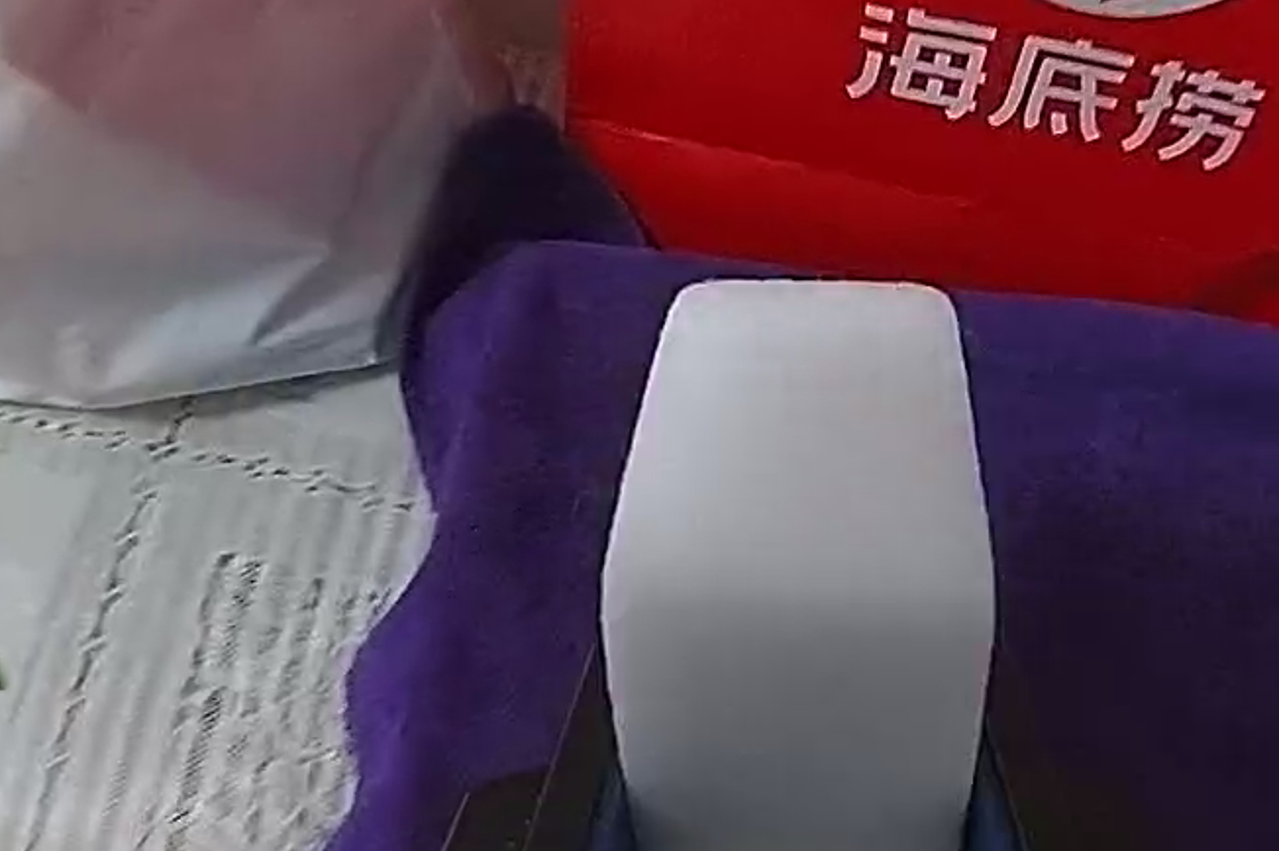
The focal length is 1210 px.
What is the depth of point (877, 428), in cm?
10.2
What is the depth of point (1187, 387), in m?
0.300
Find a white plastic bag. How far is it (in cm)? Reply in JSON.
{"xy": [26, 34], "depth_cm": 15.6}
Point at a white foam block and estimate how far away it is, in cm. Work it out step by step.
Pixel: (799, 538)
Opposite edges: (606, 670), (984, 689)
Apparent size = sqrt((984 - 606)^2 + (689 - 670)^2) = 378 px
True size ≈ 3.0 cm
Distance from the camera = focal length * true size / apparent size = 1210 * 3.0 / 378 = 9.6 cm
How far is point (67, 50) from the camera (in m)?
0.165
